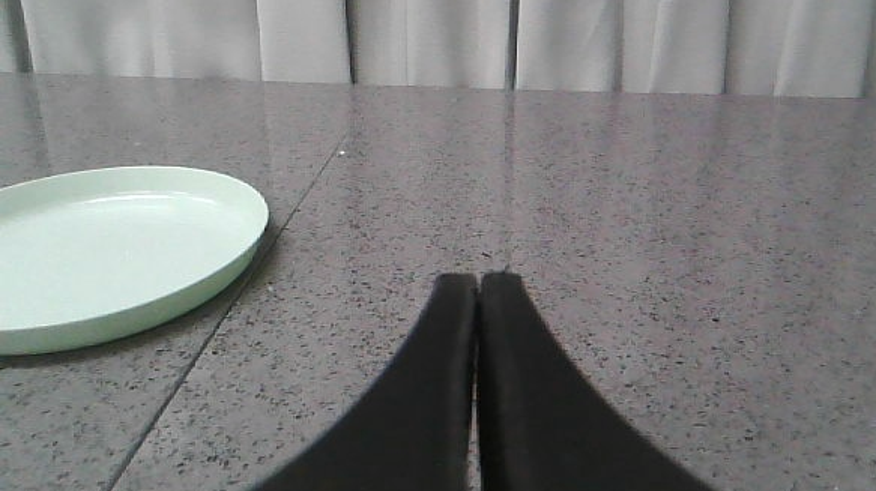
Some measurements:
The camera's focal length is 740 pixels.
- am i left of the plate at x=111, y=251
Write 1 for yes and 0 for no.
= 0
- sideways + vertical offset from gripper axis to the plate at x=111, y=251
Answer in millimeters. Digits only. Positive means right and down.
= -203, 138
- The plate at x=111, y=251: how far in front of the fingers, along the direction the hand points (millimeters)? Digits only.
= 268
